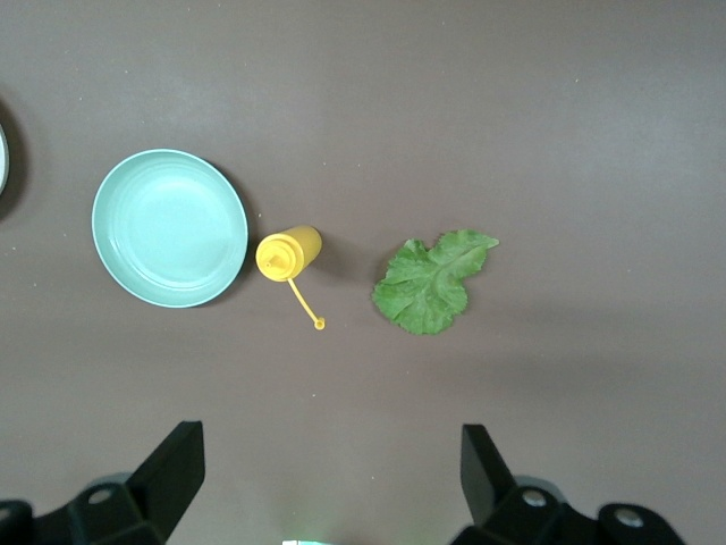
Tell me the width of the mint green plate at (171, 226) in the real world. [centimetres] 20.0 centimeters
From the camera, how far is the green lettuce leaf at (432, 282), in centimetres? 55.8 centimeters
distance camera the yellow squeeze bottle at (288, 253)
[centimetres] 41.8 centimeters
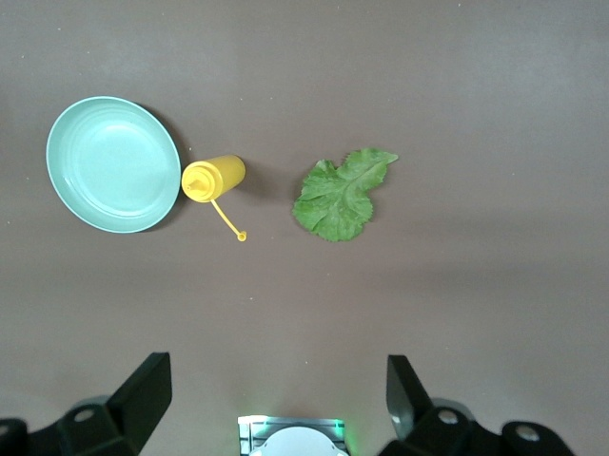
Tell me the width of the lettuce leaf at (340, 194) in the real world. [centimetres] 10.2 centimeters
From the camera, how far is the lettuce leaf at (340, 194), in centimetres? 54.5 centimeters
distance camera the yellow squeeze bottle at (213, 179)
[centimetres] 40.6 centimeters
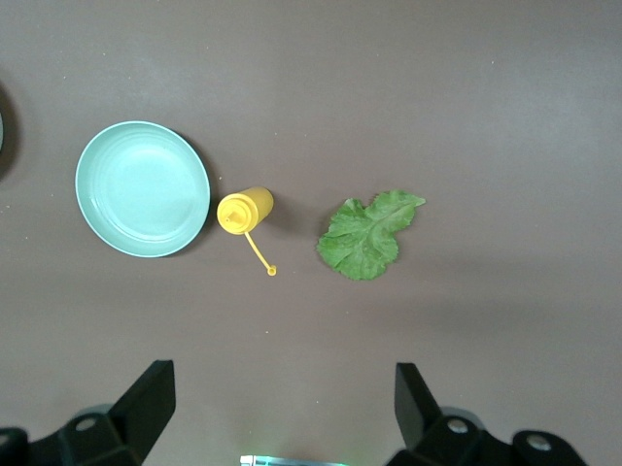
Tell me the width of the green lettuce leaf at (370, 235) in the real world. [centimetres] 10.1 centimeters
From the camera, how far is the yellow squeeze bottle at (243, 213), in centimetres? 41.6 centimeters
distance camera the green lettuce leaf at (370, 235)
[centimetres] 55.7 centimeters
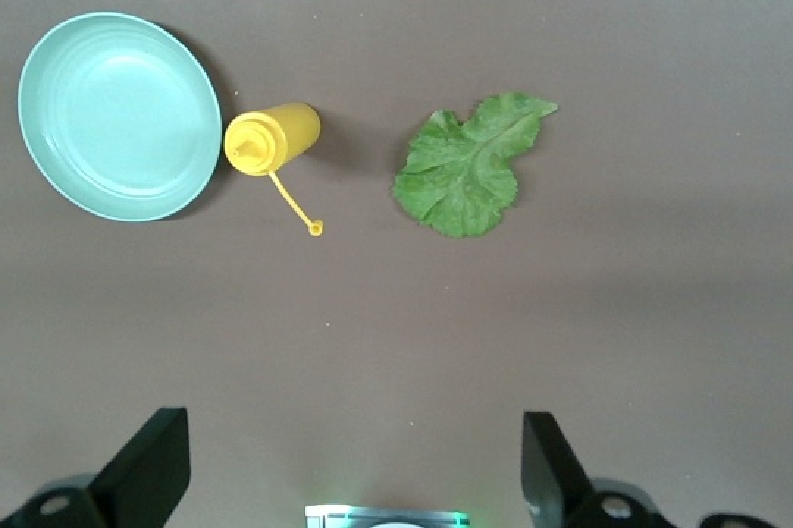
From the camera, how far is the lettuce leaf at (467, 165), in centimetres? 54.3 centimeters
